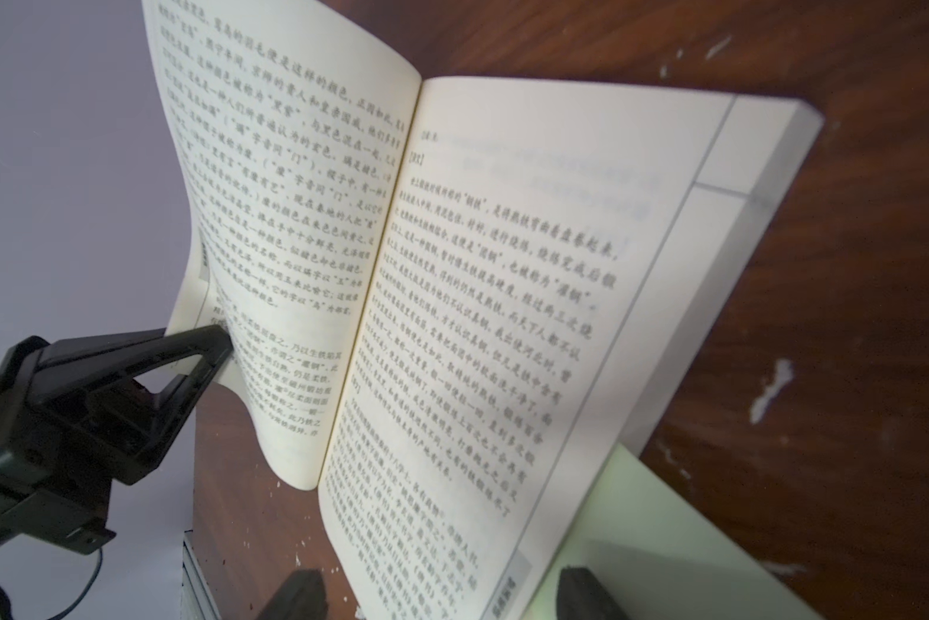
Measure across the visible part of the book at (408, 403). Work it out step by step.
Real size ≈ 20.8 cm
Opposite edges: (364, 611), (478, 77)
Size in pixels = √((478 - 364)² + (611 - 77)²) = 546 px
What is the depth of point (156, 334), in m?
0.222
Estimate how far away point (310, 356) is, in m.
0.186
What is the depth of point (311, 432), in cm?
20.8
